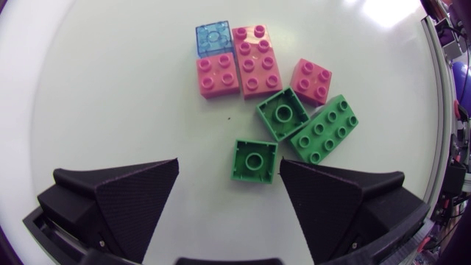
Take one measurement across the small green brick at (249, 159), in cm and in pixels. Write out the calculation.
Physical span ≈ 3.1 cm
Opposite edges: (234, 158), (275, 163)
Span in the image = sqrt((275 - 234)^2 + (163 - 158)^2) = 41 px
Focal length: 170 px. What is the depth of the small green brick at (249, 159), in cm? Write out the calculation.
Distance from the camera = focal length * physical span / span in the image = 170 * 3.1 / 41 = 12.9 cm
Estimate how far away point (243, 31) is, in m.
0.13
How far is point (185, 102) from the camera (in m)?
0.15
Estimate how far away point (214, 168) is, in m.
0.14
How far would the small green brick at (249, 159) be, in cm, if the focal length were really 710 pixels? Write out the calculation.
Distance from the camera = focal length * physical span / span in the image = 710 * 3.1 / 41 = 53.7 cm
